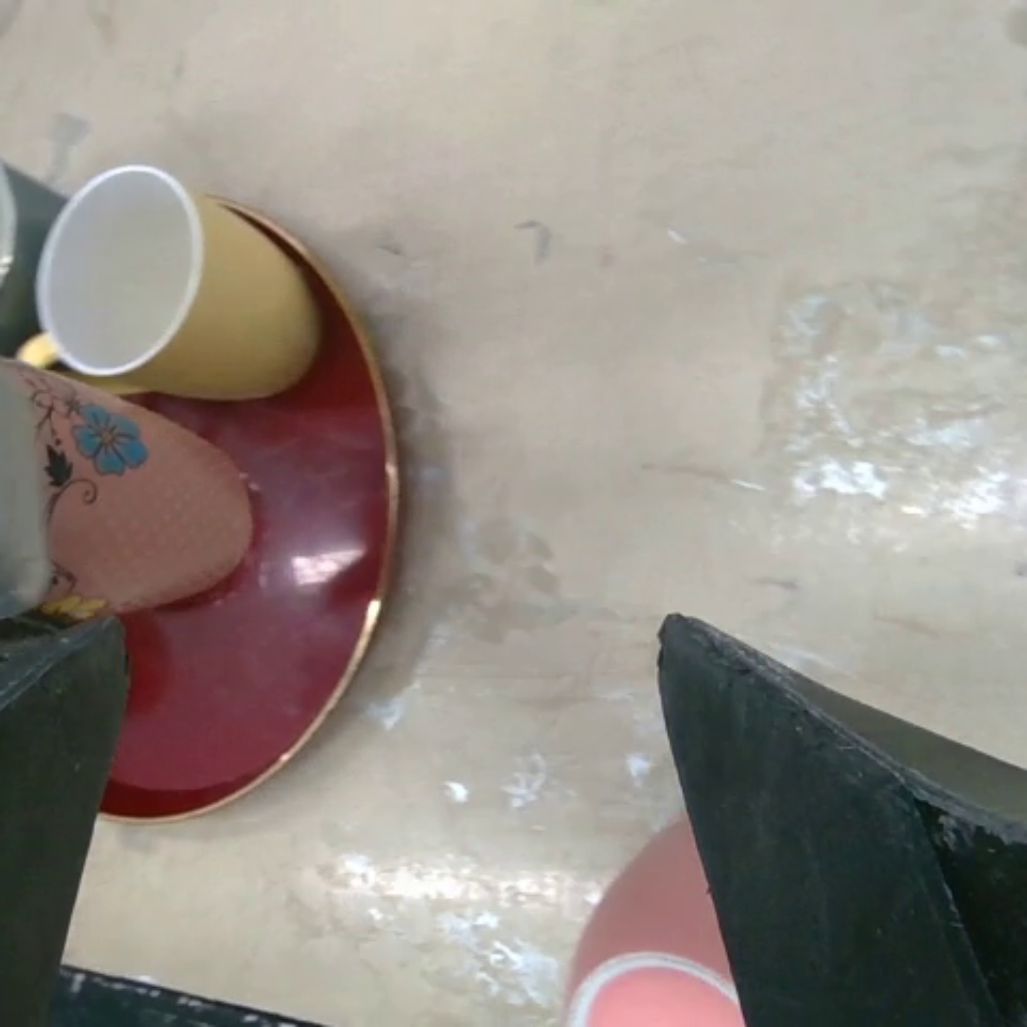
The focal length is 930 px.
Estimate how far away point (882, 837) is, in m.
0.082
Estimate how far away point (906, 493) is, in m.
0.312
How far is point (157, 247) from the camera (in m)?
0.371
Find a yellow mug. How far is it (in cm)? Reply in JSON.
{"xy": [197, 287], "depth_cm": 33.1}
